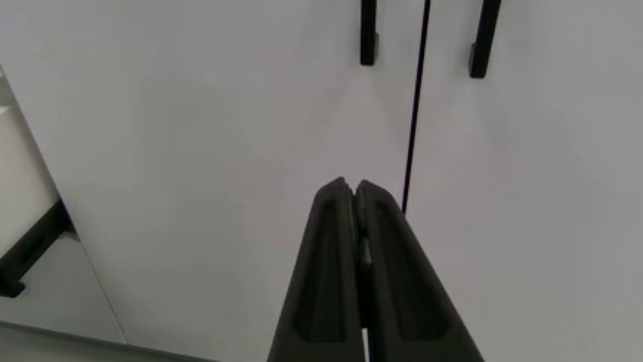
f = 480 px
The white cabinet doors located at <560, 209> sits 450 mm from the camera.
Of the two, the spot at pixel <15, 232> and the spot at pixel <263, 48>, the one nearest the camera is the spot at pixel <263, 48>.
The range from the camera to the spot at pixel <512, 282> is 516 mm.
The spot at pixel <86, 241> sits deeper in the scene than the spot at pixel <498, 15>, by 234 mm.
Comparing the spot at pixel <150, 220> and the spot at pixel <197, 337>, the smaller distance from the camera belongs to the spot at pixel <150, 220>.
The distance of the spot at pixel <263, 48> from the white cabinet doors located at <560, 209> is about 309 mm.
